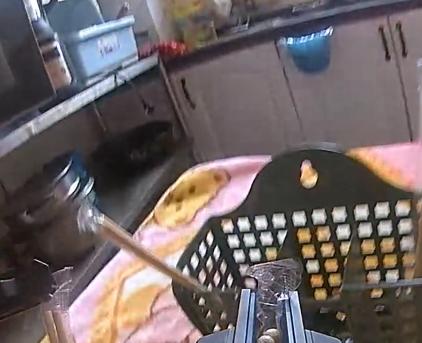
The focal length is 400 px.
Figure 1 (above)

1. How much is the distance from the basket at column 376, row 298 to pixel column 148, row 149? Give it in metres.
1.197 m
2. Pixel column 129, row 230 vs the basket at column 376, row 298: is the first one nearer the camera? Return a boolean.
false
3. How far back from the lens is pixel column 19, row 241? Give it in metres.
0.886 m
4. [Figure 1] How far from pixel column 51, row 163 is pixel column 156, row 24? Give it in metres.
0.926 m
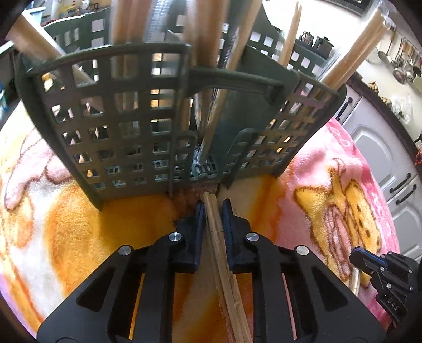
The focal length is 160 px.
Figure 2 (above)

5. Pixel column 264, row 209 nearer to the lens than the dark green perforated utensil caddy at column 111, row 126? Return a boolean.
false
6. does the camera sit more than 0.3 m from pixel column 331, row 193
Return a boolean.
false
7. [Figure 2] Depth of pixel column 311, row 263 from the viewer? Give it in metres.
0.054 m
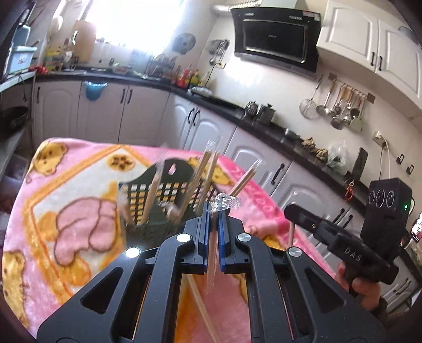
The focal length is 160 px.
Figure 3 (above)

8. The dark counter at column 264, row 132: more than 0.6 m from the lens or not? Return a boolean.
true
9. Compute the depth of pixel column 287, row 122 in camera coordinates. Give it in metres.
1.225 m
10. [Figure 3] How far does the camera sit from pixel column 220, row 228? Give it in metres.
0.085 m
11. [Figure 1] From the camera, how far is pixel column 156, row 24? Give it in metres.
1.746 m
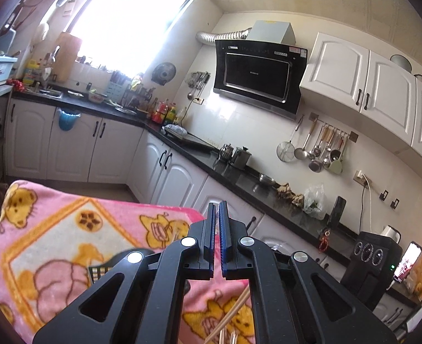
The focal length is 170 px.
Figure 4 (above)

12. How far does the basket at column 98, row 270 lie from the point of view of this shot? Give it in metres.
0.200 m
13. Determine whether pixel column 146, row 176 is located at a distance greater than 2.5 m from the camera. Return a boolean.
false
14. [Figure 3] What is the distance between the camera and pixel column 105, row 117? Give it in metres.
1.089 m
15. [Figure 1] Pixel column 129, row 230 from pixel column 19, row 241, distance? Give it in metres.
0.316 m
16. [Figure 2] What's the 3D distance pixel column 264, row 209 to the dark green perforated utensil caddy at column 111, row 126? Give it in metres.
0.124 m
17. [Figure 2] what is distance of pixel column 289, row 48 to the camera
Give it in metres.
0.102 m
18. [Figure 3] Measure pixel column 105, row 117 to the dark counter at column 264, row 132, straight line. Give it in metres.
1.209 m
